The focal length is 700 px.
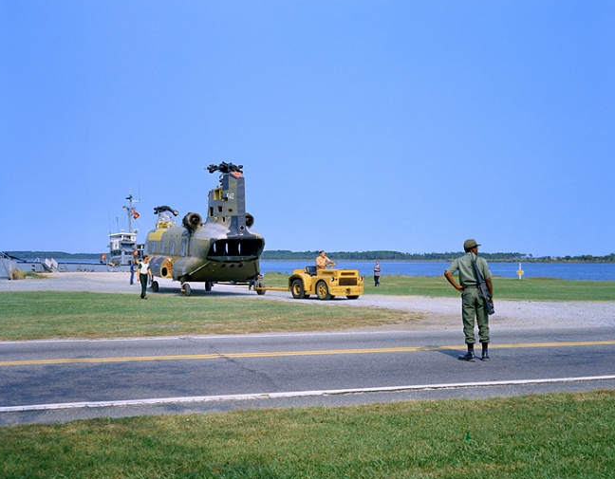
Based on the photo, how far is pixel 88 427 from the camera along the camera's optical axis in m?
6.86

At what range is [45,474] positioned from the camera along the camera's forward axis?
5400mm

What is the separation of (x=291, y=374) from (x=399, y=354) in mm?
2848

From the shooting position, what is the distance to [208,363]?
1141 centimetres

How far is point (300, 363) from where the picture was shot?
37.7 feet

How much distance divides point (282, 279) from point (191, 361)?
4235 centimetres

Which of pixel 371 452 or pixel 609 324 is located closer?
pixel 371 452

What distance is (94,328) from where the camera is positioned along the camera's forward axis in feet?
53.3

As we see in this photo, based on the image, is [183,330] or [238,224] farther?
[238,224]

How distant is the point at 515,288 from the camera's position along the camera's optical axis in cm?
4031

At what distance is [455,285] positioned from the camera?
11.8 m

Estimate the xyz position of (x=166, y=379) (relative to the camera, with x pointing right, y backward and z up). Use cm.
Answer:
(-201, -992, -201)

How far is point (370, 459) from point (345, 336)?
983 cm

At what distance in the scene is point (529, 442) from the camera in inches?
251

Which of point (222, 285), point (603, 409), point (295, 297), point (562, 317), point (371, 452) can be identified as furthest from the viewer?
point (222, 285)

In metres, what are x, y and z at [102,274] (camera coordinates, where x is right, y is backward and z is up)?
(-20.47, -69.11, -3.50)

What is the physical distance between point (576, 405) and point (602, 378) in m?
2.64

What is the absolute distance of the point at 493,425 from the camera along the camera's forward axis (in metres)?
7.00

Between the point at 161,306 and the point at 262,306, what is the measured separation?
3.36 metres

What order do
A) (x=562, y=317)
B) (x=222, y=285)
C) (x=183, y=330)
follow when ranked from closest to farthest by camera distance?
(x=183, y=330), (x=562, y=317), (x=222, y=285)

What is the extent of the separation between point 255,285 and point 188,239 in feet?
12.7

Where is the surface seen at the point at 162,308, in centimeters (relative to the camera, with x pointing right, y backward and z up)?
(-463, -2223, -222)

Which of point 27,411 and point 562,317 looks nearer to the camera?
point 27,411
